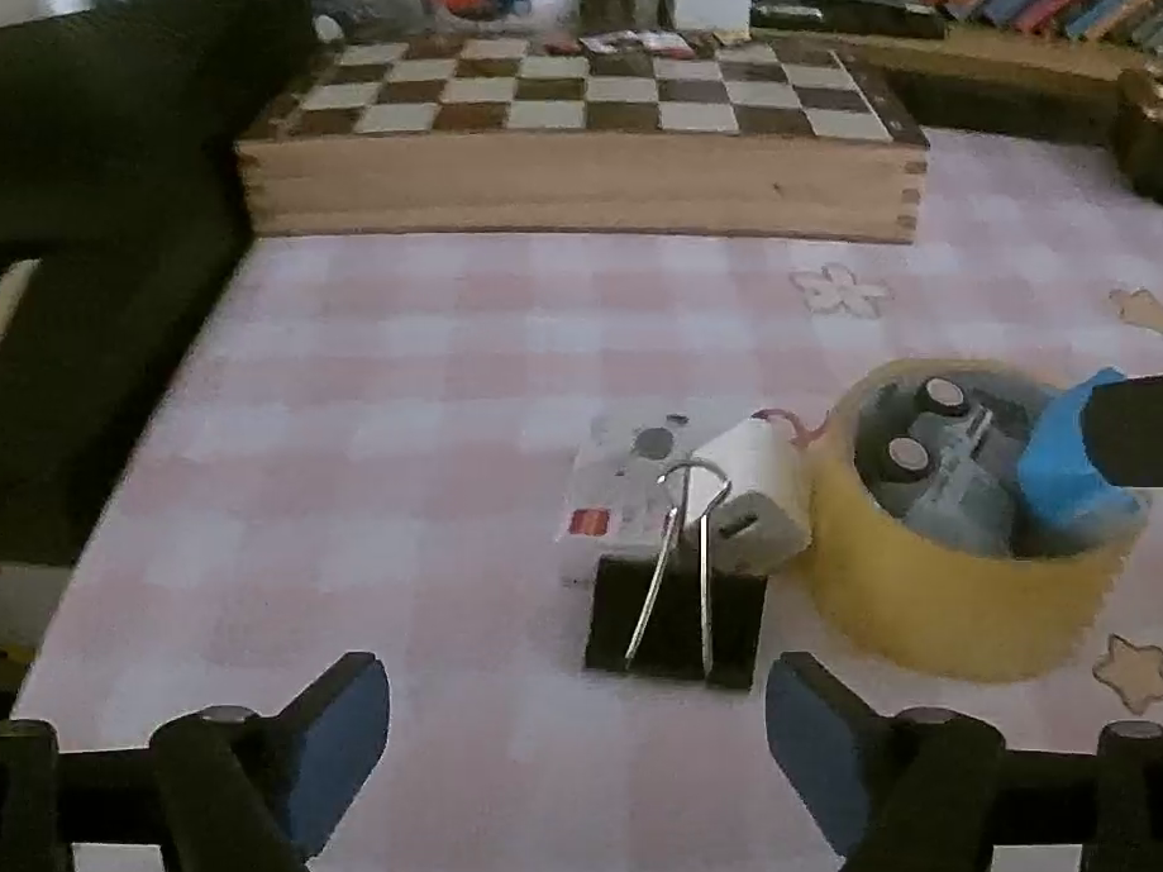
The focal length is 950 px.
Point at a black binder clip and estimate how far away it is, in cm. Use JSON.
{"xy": [666, 619], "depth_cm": 22.0}
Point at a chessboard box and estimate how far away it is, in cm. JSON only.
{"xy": [785, 139], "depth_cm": 35.4}
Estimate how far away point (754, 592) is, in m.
0.22
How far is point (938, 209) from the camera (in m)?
0.41
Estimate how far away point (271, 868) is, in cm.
7.0
